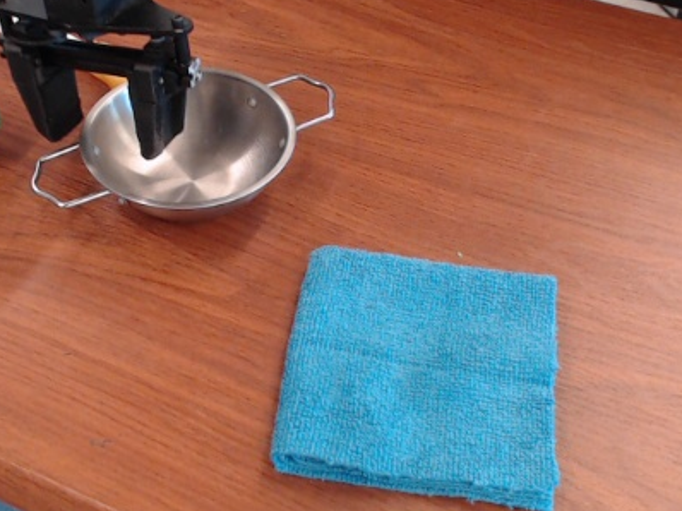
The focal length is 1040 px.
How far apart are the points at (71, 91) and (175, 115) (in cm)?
5.7
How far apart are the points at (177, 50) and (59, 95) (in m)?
0.080
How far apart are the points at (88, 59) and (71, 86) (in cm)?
4.0
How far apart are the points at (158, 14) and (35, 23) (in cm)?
6.4
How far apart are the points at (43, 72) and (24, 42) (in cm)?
1.8
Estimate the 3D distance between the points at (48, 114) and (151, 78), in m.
0.071
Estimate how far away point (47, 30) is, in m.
0.482
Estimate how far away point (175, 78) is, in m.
0.451
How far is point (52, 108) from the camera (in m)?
0.491
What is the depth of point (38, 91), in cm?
47.8
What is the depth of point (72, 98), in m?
0.505
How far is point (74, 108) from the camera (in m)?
0.508
